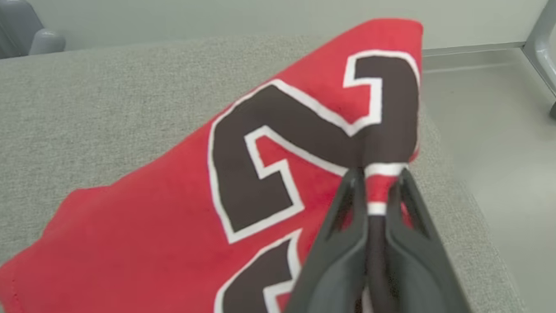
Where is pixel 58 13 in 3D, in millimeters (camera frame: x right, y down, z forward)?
(-329, -219, 682)

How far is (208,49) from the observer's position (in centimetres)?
38.7

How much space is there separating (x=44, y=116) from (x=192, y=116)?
103mm

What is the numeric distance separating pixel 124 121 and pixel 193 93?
0.055 meters

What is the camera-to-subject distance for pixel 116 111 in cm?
33.2

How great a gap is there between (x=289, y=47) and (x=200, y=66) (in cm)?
8.5

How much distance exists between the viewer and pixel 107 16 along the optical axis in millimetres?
696

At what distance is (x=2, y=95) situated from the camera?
344 millimetres

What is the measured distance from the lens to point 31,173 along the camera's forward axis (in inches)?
11.69

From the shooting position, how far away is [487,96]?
798 mm

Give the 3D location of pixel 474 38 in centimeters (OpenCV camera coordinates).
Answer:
(44.3, -26.9, 85.4)

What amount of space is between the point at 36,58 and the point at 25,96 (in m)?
0.051

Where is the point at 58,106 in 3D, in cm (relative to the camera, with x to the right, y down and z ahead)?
(-16.0, -3.7, 33.5)

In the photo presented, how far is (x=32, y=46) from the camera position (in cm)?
70.2

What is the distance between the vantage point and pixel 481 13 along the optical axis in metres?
0.805

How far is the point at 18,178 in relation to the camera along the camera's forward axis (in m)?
0.295

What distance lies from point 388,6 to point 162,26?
15.97 inches
